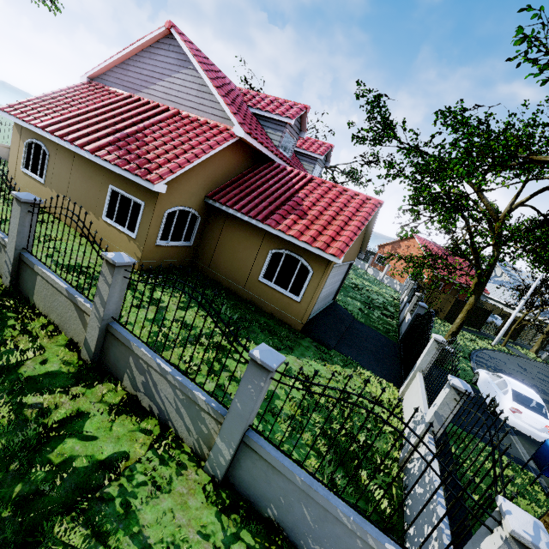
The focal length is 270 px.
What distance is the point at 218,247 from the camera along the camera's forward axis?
40.1 ft

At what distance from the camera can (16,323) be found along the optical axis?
5641 mm

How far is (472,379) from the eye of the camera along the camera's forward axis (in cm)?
1400

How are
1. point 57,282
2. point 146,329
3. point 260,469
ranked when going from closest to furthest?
point 260,469
point 57,282
point 146,329

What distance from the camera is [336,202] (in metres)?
11.8

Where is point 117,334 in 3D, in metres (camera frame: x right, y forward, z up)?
(-3.00, 5.25, -1.14)

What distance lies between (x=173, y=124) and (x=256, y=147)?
353cm

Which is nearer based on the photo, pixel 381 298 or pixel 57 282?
pixel 57 282

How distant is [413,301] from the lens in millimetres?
17719

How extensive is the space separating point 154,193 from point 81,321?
5.49 meters

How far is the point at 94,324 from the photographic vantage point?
17.6ft

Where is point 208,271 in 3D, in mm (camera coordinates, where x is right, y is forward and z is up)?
(-3001, 12555, 137)

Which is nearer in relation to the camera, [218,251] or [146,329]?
[146,329]

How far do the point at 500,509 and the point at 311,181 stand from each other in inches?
477

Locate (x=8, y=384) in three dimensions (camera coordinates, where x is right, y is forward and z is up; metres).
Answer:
(-4.35, 4.48, -1.80)

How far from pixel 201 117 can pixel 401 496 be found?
14.3m

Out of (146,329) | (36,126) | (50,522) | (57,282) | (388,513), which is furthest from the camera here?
(36,126)

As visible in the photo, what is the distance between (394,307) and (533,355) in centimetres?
1763

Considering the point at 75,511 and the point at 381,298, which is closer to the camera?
the point at 75,511

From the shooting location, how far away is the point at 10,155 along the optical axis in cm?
1337

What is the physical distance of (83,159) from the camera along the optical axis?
36.5 feet

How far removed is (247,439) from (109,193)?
34.3ft

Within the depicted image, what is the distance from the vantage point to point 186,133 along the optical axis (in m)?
11.2
